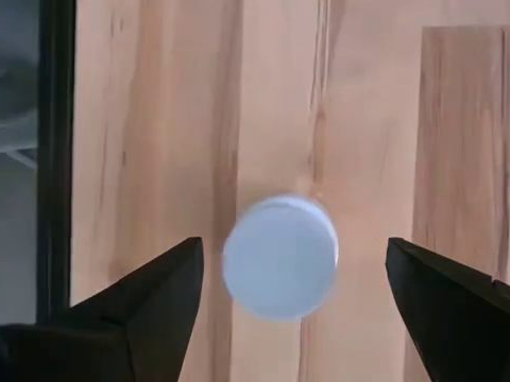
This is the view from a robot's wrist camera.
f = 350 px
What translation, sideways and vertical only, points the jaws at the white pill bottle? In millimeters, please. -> left by 6 mm; down by 0 mm
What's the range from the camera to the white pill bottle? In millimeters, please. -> approx. 106 mm
